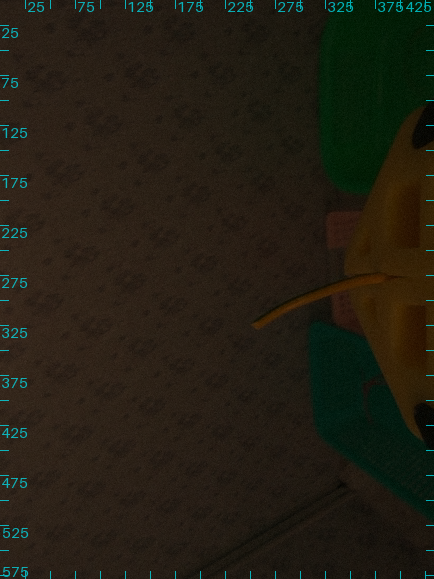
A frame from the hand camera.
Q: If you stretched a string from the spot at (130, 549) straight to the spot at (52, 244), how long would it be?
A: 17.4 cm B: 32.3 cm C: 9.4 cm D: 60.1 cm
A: D
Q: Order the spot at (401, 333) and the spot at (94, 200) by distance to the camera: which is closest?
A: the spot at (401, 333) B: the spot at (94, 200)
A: A
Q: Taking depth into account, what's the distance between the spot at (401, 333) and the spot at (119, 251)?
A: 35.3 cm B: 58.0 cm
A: B
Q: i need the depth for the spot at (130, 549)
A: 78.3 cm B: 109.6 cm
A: A
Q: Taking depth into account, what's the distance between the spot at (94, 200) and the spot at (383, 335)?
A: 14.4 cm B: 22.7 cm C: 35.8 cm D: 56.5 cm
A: D
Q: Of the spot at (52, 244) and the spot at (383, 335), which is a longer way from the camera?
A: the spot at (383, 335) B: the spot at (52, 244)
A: B
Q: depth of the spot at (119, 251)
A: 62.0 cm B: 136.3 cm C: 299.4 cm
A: A
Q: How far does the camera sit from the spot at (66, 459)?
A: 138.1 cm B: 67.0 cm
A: B
